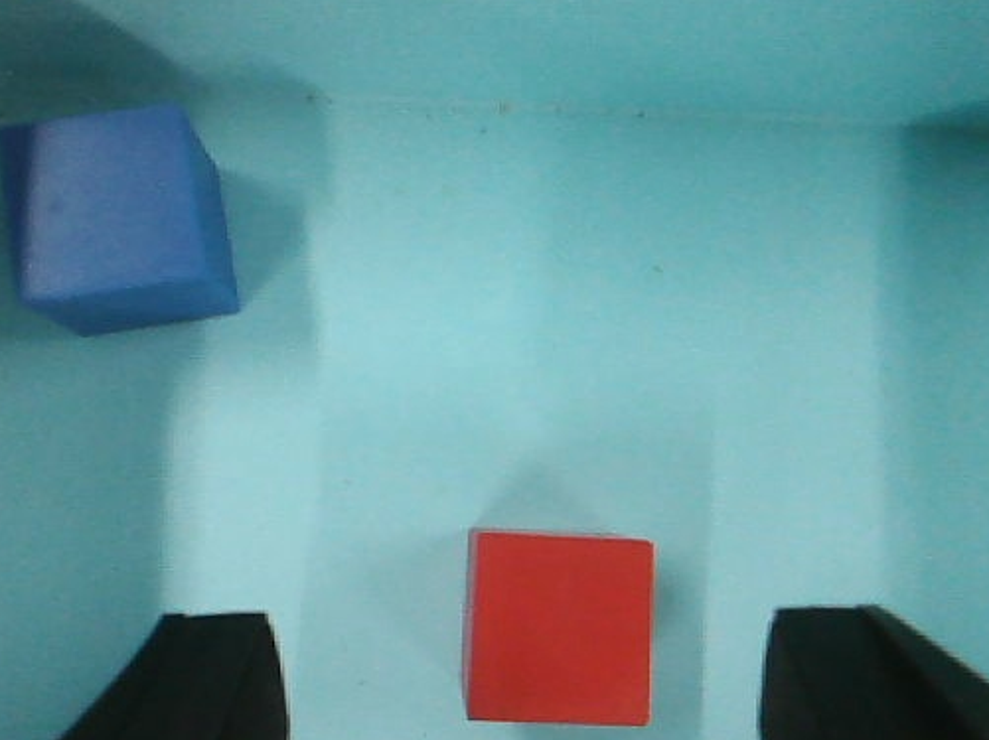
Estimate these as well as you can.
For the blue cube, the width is 4.3 cm.
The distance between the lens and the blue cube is 19.4 cm.
